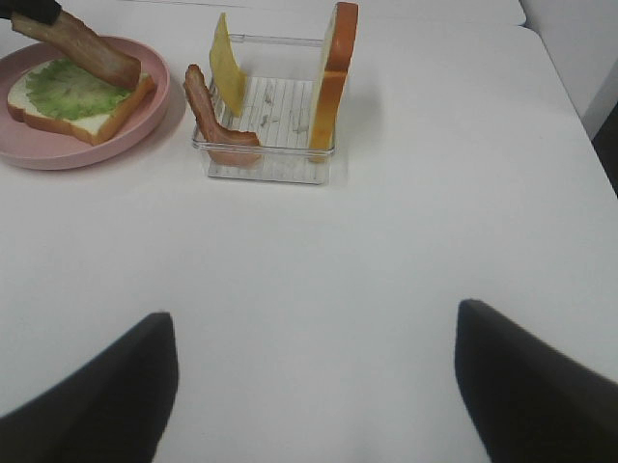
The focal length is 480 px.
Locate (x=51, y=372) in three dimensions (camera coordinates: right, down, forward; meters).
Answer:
(-0.184, 0.114, 0.348)

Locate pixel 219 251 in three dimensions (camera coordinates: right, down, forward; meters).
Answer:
(-0.078, 0.033, 0.421)

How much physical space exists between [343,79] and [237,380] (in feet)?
0.86

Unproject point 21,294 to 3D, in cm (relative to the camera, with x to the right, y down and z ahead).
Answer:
(-22.8, 6.4, 38.7)

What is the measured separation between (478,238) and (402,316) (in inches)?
4.43

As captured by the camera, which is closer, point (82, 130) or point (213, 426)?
point (213, 426)

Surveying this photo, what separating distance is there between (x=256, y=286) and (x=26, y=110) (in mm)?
309

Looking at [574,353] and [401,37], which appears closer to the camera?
[574,353]

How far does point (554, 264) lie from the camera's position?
1.389ft

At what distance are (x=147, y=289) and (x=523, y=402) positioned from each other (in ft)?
1.15

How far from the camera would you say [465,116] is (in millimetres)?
549

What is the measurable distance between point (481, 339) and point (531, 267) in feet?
1.16

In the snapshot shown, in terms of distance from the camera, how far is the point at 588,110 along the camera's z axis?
1.795 feet

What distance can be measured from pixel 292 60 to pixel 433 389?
391 mm

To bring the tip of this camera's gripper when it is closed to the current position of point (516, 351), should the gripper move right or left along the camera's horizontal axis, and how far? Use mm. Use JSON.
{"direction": "right", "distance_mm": 39}

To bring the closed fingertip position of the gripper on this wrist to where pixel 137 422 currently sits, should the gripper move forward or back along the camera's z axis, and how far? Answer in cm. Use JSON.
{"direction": "back", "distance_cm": 2.6}

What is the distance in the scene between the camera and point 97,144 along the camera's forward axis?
48.6 cm

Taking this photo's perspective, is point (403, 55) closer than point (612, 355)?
No

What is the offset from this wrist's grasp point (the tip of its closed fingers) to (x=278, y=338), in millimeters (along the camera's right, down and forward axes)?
(-23, 64, 250)

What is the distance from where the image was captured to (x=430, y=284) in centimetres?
40.6

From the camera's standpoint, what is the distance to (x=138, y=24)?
0.65 metres

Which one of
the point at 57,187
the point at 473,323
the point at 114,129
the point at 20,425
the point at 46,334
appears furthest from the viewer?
the point at 114,129

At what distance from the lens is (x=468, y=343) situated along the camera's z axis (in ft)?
0.37

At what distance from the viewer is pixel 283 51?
22.05 inches

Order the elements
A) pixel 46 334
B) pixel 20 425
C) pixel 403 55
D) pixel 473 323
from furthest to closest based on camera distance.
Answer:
pixel 403 55
pixel 46 334
pixel 473 323
pixel 20 425

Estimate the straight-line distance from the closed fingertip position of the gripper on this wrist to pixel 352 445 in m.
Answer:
0.24

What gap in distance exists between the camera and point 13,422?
0.07 m
